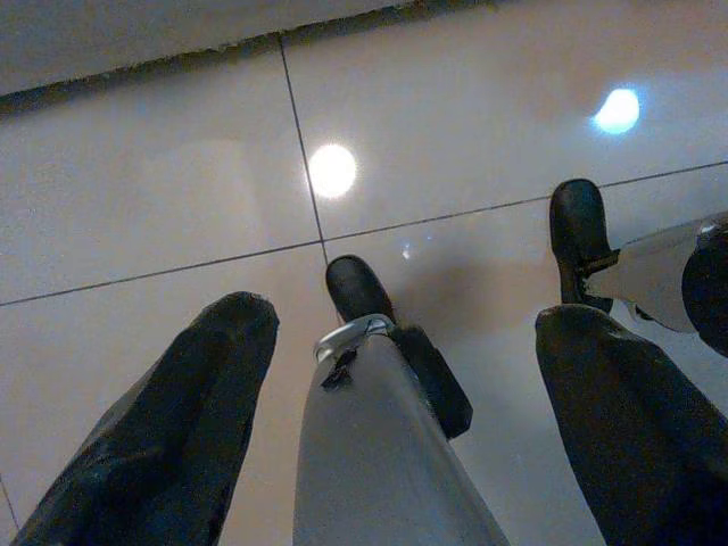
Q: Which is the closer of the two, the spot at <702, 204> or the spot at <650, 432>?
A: the spot at <650, 432>
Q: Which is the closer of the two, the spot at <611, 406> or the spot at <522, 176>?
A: the spot at <611, 406>
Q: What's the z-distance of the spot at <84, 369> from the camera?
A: 63.6cm
